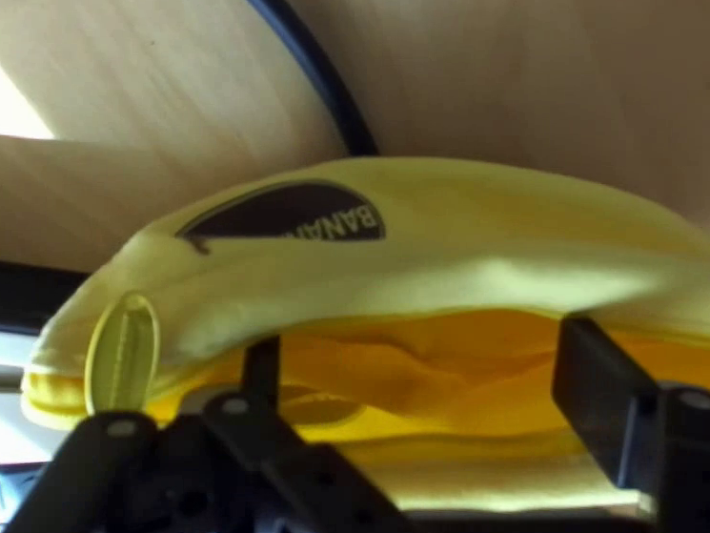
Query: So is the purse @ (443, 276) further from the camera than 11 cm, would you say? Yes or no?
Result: Yes.
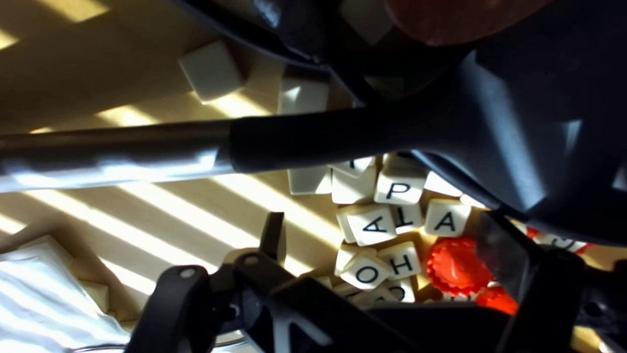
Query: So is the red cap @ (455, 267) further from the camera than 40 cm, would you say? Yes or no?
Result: No.
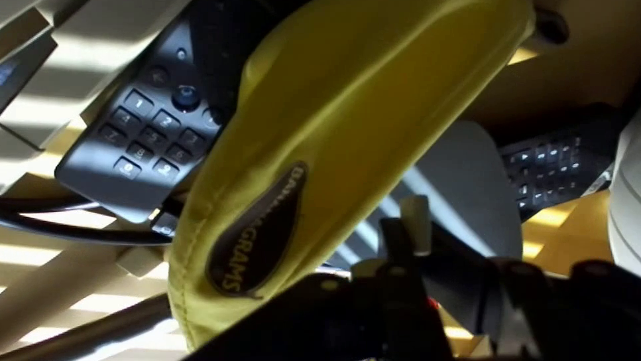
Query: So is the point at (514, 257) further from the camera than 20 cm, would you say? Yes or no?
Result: Yes.
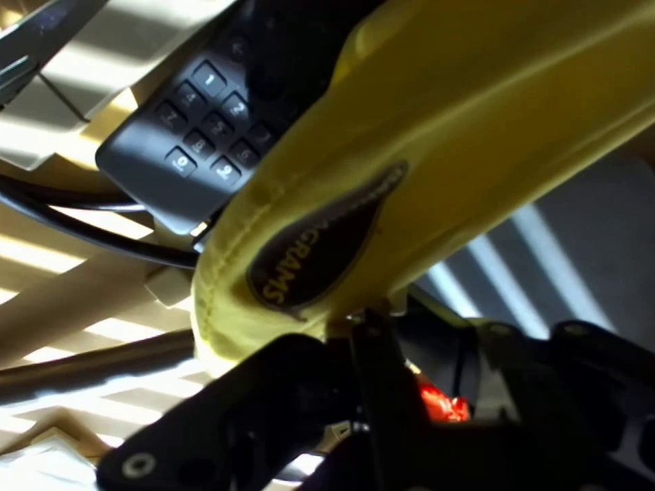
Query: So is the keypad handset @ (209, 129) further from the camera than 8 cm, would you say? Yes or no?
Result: Yes.
